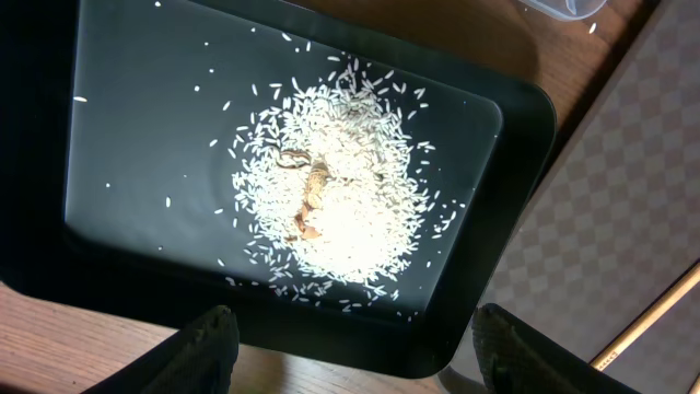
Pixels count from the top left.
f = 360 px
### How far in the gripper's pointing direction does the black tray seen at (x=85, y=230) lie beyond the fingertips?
4.8 in forward.

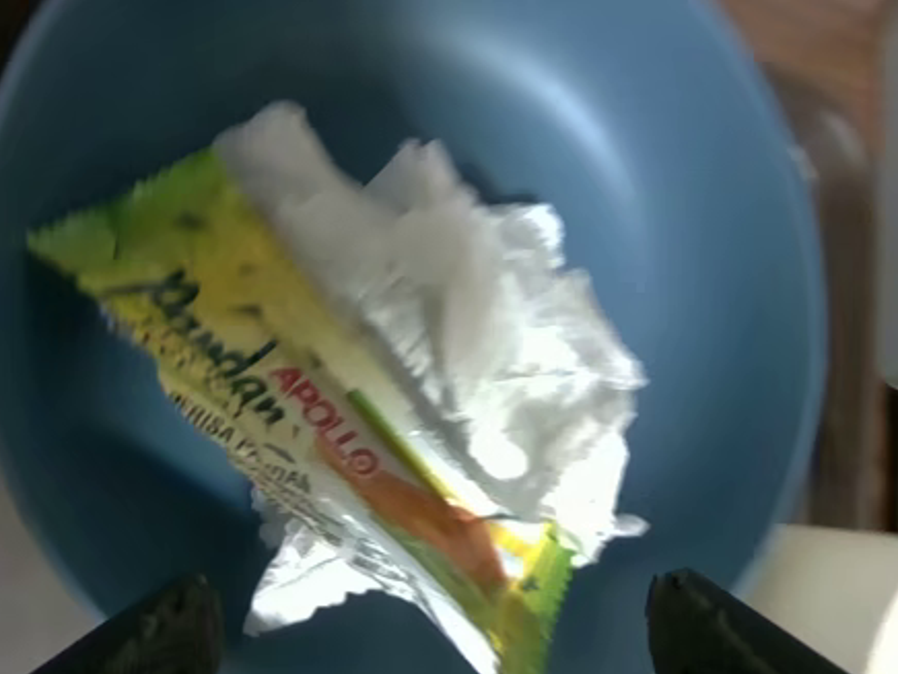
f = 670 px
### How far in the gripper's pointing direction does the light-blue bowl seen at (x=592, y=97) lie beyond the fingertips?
5.0 in forward.

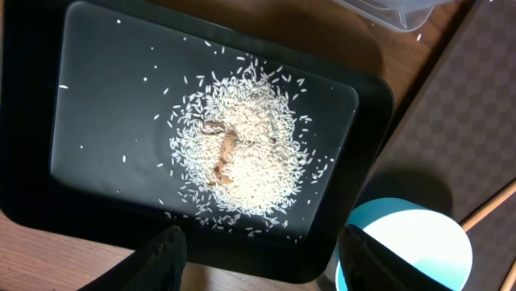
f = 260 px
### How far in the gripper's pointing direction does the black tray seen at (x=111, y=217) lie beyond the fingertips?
4.5 in forward.

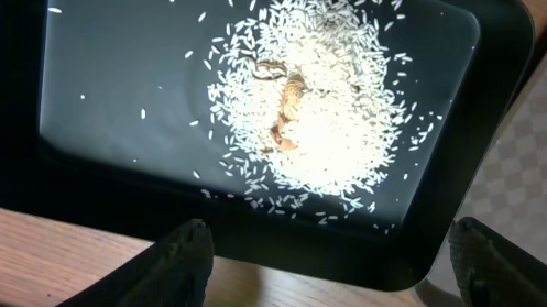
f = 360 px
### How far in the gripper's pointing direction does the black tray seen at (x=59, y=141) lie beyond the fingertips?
4.8 in forward.

